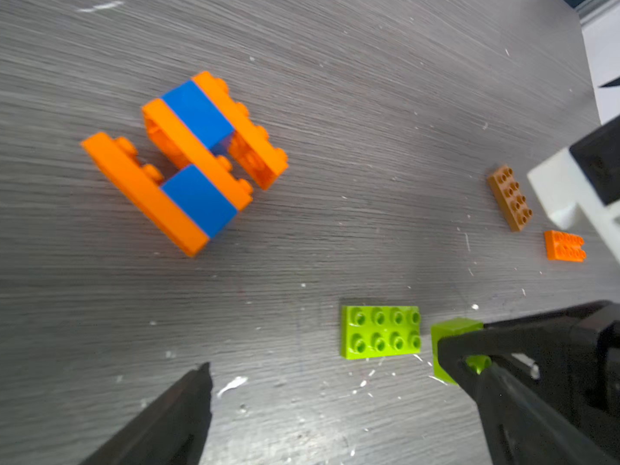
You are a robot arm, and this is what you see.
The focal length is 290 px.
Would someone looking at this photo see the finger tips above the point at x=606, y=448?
Yes.

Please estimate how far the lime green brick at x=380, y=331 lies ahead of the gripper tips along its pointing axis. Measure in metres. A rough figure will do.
0.09 m.

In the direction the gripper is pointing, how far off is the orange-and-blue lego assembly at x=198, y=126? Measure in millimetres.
92 mm.

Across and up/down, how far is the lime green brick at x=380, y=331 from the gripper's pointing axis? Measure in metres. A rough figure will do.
Right: 0.03 m, then down: 0.07 m.

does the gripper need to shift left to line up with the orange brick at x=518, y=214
No.

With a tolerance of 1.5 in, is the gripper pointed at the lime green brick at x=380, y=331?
No.

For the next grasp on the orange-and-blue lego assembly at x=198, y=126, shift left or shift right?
Left.

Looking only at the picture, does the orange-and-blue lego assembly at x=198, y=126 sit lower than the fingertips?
No.

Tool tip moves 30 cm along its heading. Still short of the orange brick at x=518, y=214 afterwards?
No.

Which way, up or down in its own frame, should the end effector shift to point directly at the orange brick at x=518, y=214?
Down.

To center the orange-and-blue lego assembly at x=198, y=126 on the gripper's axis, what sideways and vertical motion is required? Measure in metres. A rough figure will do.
Left: 0.07 m, then up: 0.06 m.

